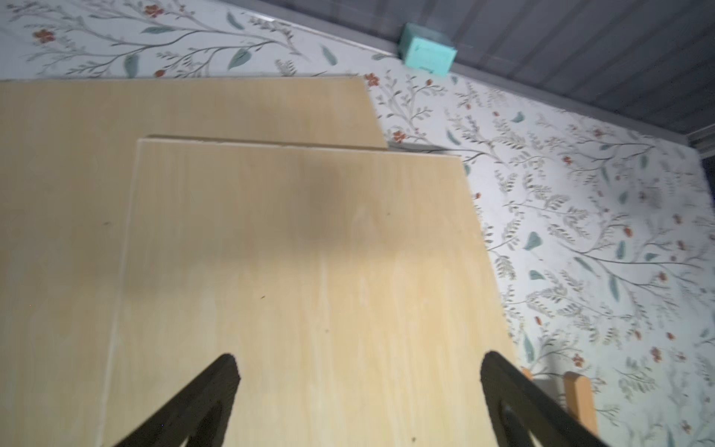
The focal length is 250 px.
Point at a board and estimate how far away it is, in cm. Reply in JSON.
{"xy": [309, 261], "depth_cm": 20.3}
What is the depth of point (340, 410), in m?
0.179
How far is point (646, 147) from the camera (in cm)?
41.1
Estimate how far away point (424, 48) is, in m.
0.306
